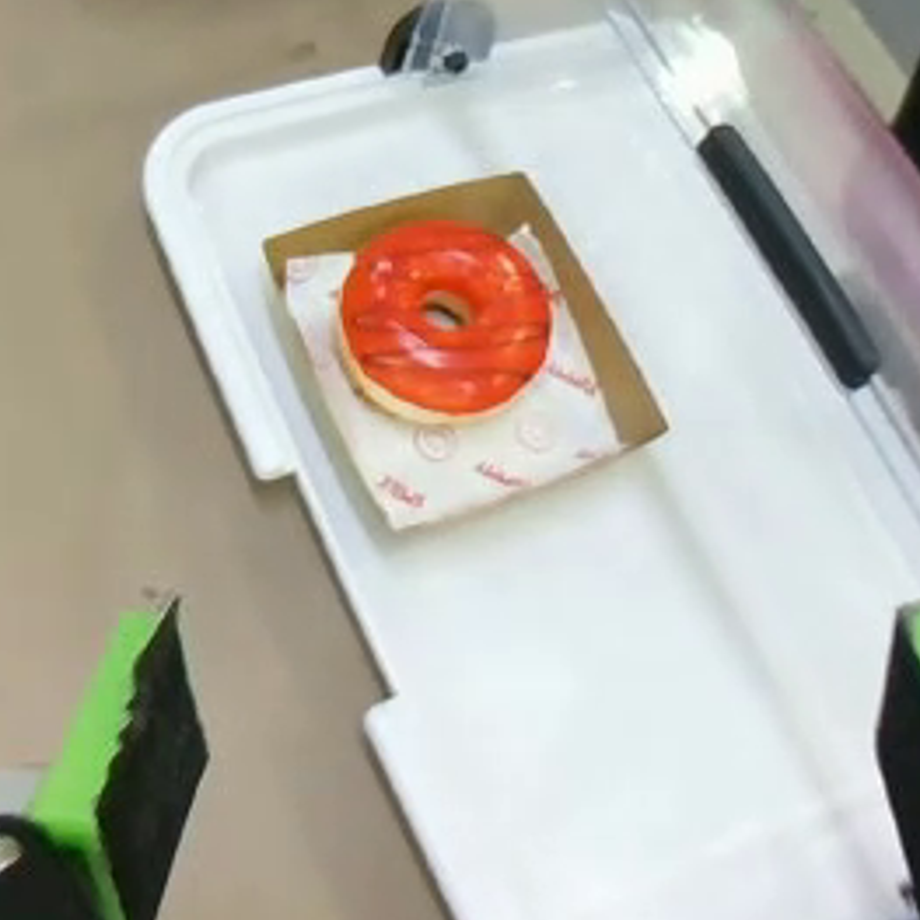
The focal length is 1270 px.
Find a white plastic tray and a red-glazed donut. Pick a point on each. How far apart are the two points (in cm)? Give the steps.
White plastic tray: pixel (631, 662), depth: about 49.4 cm
Red-glazed donut: pixel (446, 313), depth: about 53.3 cm
Offset across the image: about 16.0 cm
Depth offset = 53.3 - 49.4 = 3.9 cm
Total distance = sqrt(offset across the image^2 + depth offset^2) = sqrt(16.0^2 + 3.9^2) = 16.5 cm
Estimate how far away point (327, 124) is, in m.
0.581
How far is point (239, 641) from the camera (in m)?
0.470
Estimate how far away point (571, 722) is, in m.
0.476
